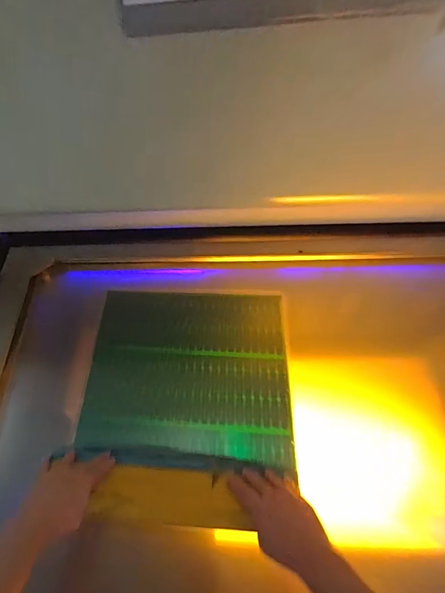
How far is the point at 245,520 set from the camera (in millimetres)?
461

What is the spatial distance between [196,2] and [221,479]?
58.1 cm

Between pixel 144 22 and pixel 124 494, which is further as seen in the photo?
pixel 124 494

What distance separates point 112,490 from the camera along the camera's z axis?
0.469 meters

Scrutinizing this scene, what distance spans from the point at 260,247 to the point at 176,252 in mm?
246

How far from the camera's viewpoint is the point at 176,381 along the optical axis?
2.198ft

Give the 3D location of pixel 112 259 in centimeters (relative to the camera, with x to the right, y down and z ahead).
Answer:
(-31.5, -7.9, 99.7)

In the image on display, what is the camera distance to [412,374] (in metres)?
1.005

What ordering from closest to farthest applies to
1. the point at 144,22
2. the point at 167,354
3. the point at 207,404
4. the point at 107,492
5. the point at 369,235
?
the point at 144,22, the point at 107,492, the point at 207,404, the point at 167,354, the point at 369,235

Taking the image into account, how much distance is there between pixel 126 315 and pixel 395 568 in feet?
2.751

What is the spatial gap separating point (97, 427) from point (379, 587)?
771 mm

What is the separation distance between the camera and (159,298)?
79.6 centimetres

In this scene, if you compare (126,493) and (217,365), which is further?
(217,365)

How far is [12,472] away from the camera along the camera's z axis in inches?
27.73

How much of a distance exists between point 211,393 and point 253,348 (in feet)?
0.431

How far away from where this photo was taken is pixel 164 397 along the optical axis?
0.644 metres

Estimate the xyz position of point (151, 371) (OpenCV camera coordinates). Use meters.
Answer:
(-0.146, 0.162, 0.680)

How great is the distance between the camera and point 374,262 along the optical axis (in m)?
1.161

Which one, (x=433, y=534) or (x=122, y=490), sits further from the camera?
(x=433, y=534)

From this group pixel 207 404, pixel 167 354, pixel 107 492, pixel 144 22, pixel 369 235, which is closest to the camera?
pixel 144 22

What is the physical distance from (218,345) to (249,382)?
10.4cm

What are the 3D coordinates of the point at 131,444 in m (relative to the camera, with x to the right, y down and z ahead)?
(-0.162, 0.269, 0.568)

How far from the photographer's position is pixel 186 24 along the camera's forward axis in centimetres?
43.4
